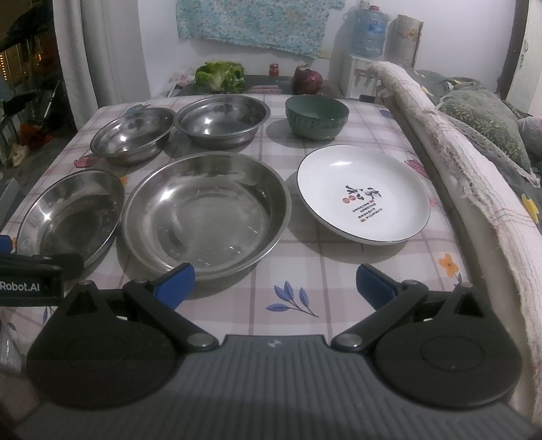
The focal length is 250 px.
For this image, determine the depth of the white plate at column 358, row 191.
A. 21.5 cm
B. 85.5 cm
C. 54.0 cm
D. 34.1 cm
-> D
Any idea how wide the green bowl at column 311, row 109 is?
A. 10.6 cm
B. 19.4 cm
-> A
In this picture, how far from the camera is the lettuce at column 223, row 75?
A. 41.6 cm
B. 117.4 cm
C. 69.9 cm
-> C
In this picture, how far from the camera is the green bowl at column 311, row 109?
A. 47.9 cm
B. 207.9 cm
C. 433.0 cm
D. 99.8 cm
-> A
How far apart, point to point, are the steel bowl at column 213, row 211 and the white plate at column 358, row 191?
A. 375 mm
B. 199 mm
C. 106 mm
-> B
